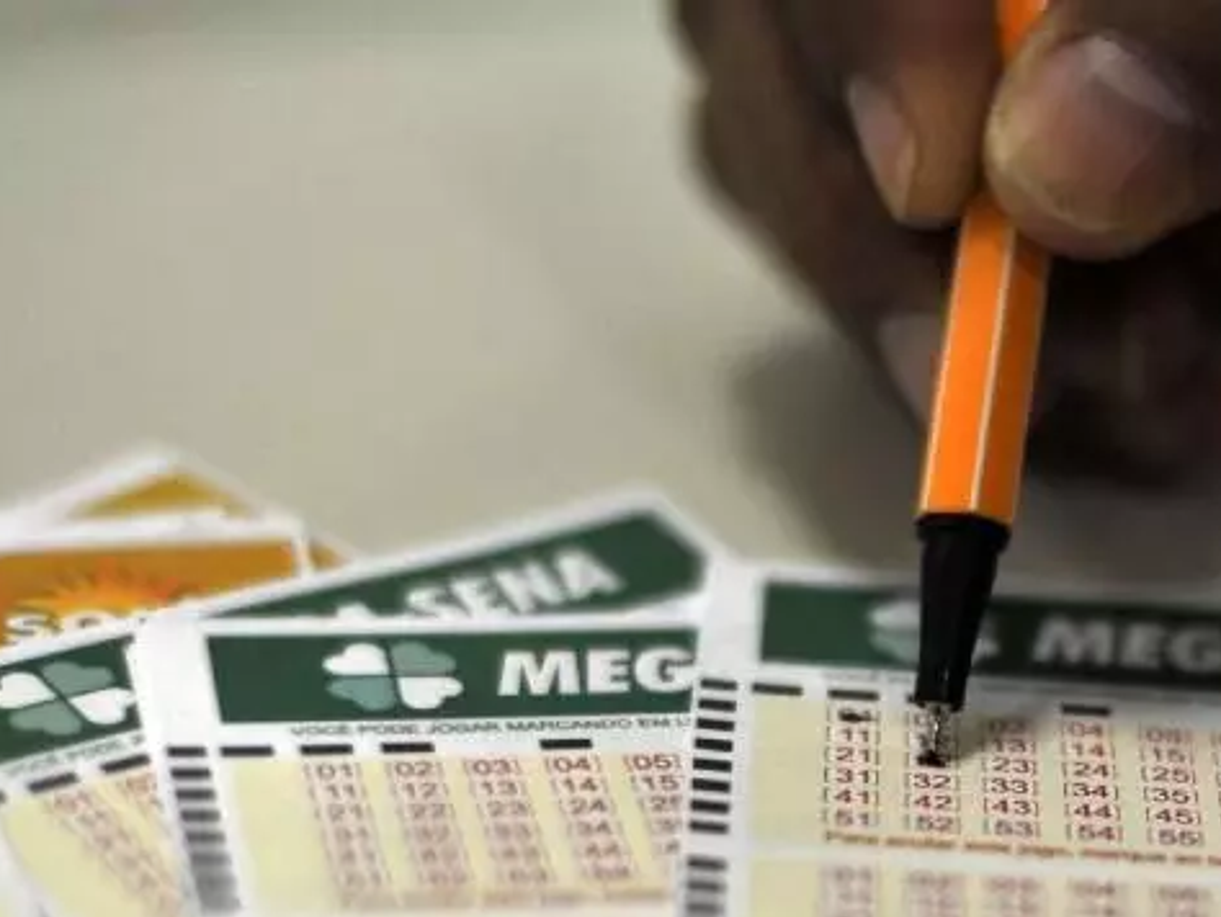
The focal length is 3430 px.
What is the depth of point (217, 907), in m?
0.27
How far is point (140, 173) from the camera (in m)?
0.38
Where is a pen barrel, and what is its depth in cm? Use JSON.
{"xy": [985, 369], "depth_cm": 29.4}
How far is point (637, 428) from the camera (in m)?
0.34
